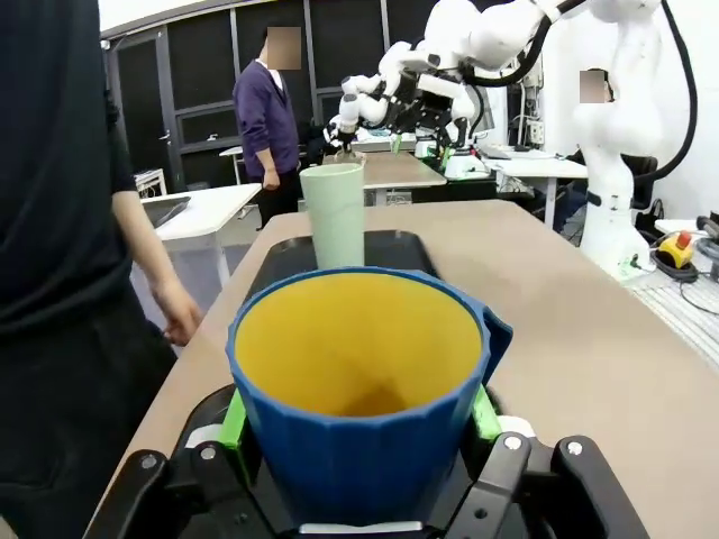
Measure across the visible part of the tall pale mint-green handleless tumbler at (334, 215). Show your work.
True size ≈ 7.3 cm
Opposite edges: (310, 218), (363, 213)
Size in pixels = sqrt((363 - 310)^2 + (218 - 213)^2) = 53 px
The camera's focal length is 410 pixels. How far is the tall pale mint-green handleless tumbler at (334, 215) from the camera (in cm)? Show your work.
Depth = focal length * true size / size in pixels = 410 * 7.3 / 53 = 56.5 cm
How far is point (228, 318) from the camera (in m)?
0.502
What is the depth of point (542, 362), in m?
0.378
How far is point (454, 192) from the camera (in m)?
1.864
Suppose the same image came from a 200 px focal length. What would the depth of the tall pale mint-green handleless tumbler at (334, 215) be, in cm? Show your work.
Depth = focal length * true size / size in pixels = 200 * 7.3 / 53 = 27.5 cm
